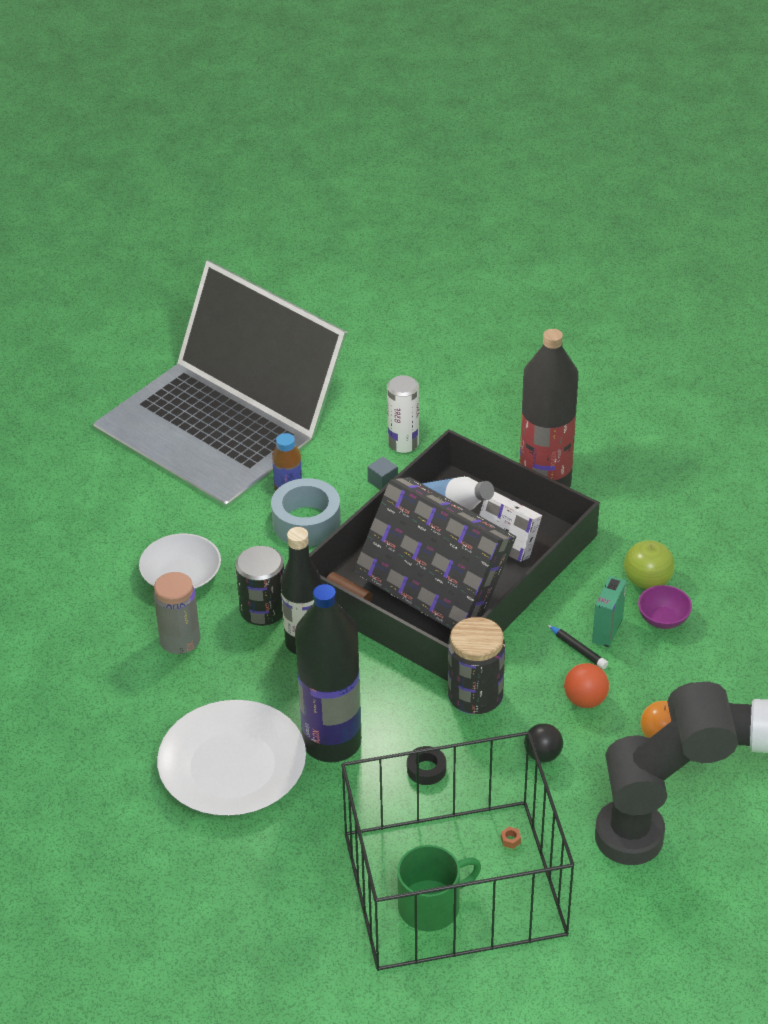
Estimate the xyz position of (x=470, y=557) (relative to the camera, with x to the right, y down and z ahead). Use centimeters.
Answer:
(13.1, 6.9, 303.8)

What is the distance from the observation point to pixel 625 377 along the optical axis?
3552mm

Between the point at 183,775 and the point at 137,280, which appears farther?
the point at 137,280

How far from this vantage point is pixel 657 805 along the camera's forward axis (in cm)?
270.6

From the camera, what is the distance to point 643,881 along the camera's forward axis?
9.077 feet

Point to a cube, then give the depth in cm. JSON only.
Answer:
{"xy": [381, 472], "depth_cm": 332.8}

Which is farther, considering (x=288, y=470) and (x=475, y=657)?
(x=288, y=470)

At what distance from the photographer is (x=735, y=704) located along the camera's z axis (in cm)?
271.0

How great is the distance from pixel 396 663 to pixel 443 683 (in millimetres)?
82

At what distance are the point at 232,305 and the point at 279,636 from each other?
26.76 inches

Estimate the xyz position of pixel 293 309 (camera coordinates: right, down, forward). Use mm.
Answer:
(-154, -345, 3419)

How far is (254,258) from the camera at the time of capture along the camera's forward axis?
382.6 cm

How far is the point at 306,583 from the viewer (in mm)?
2983

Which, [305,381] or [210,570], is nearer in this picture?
[210,570]

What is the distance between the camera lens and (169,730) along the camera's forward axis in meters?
2.947

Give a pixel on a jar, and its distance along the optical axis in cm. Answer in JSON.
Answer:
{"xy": [176, 613], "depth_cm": 301.9}

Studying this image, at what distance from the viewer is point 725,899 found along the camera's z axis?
2.743 m

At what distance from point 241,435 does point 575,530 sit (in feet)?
2.054

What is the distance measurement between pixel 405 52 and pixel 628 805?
7.171 ft
